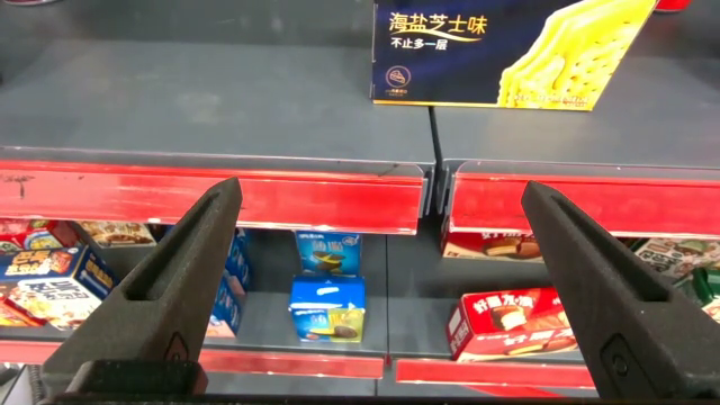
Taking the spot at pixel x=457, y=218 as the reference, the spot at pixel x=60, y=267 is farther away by 21.4 cm.
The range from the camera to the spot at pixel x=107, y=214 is 24.6 cm.
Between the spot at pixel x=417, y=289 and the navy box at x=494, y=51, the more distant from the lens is the spot at pixel x=417, y=289.
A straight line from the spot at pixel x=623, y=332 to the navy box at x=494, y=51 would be 20.5 cm long.
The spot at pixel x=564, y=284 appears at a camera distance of 10.0 cm.
